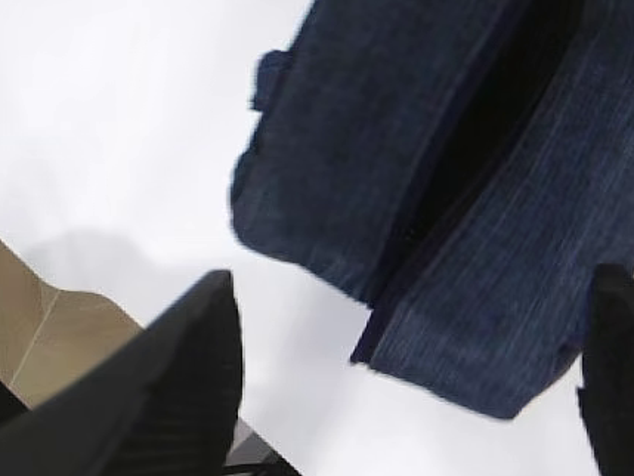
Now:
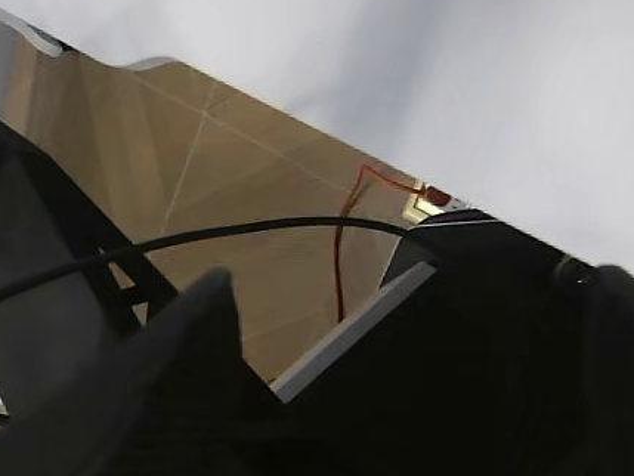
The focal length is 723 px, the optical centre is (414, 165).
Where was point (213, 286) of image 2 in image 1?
on the gripper
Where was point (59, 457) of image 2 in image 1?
on the gripper
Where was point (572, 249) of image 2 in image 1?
out of view
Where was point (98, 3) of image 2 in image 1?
[44, 223]
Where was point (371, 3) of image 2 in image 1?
[305, 323]
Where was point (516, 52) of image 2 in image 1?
[425, 415]
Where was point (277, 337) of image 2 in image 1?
hidden
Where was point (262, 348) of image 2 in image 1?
hidden
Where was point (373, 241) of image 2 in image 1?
hidden
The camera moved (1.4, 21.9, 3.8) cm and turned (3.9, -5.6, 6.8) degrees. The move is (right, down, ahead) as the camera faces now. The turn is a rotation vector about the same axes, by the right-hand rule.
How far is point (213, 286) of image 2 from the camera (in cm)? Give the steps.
In image 1: it moves with the camera, so can't triangulate
Depth: about 10.8 cm
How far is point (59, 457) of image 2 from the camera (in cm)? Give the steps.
In image 1: it moves with the camera, so can't triangulate
Depth: about 6.9 cm
